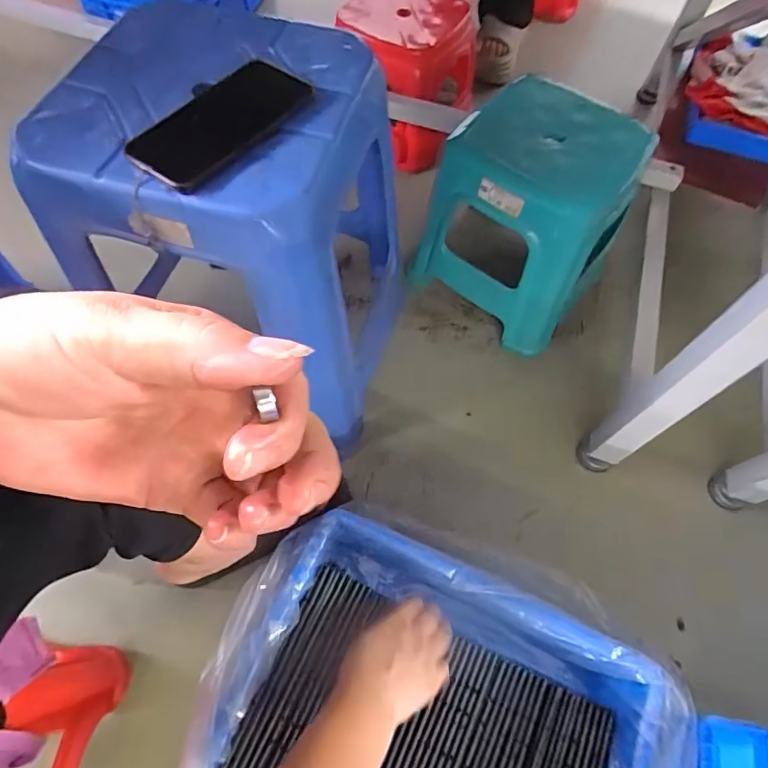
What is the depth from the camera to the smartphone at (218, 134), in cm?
42.6
